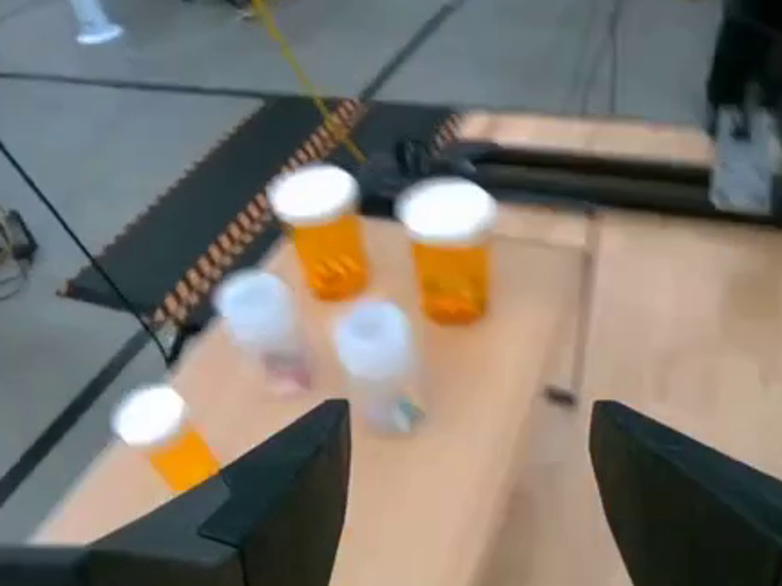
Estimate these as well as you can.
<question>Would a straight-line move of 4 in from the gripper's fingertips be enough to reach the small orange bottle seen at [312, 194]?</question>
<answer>no</answer>
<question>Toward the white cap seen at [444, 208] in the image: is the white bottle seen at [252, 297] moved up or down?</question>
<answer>up</answer>
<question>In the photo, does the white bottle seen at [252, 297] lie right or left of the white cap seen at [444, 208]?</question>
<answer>left</answer>
